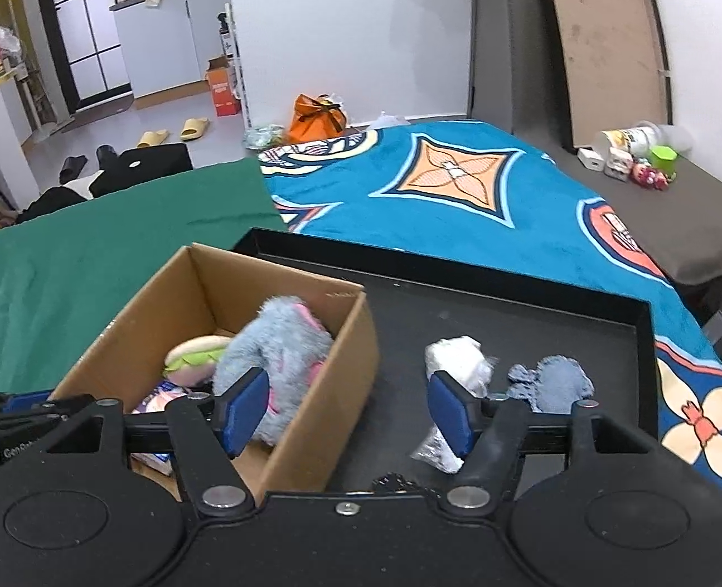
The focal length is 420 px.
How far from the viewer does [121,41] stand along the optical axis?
195.2cm

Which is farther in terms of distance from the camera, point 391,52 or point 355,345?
point 391,52

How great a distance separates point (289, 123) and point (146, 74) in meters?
1.468

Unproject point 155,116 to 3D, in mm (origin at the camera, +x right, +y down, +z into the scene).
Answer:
(-1261, -1083, 2167)

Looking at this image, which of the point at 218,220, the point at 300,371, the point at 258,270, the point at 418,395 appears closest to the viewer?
the point at 300,371

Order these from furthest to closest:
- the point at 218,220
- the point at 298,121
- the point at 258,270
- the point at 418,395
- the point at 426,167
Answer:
the point at 298,121 > the point at 426,167 > the point at 218,220 > the point at 418,395 > the point at 258,270

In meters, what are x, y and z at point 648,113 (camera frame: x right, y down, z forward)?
(0.630, -0.382, 0.683)

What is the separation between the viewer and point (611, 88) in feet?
2.111

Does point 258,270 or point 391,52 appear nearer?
point 258,270

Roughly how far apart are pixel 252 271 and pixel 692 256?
551mm

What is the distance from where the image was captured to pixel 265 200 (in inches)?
21.08

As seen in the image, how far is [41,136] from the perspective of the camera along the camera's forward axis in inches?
88.44

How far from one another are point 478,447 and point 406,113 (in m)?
1.718

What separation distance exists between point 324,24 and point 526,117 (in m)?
1.005

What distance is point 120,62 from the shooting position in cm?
238.9

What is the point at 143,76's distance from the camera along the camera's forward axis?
2172 mm

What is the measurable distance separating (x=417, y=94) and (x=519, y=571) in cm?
175.2

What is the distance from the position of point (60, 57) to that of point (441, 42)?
2.833 m

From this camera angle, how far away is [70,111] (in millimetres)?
2478

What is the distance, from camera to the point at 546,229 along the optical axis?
0.450 meters

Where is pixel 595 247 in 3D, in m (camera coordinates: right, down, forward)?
(0.266, -0.050, 0.416)

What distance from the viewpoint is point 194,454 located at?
0.068 meters

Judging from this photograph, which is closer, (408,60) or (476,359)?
(476,359)
